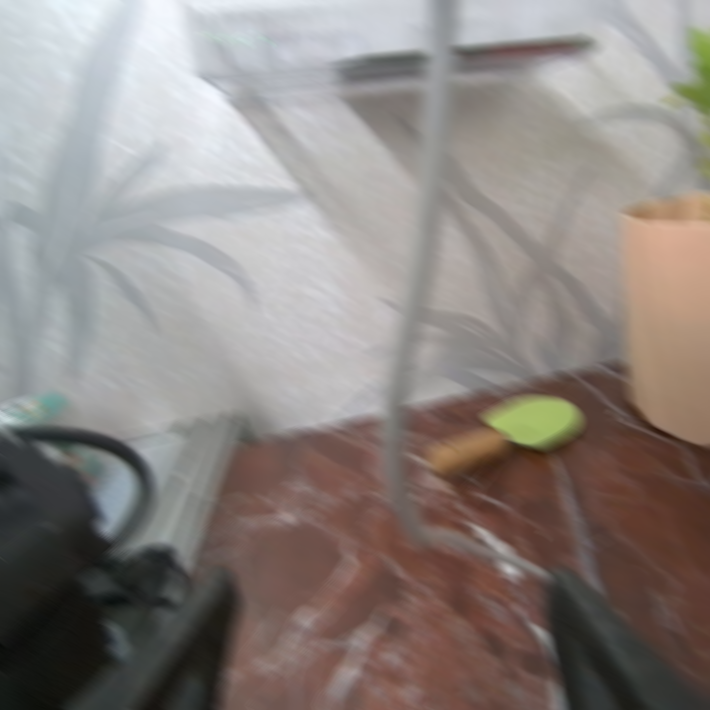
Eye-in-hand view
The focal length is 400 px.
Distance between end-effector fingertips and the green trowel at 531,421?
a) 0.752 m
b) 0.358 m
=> b
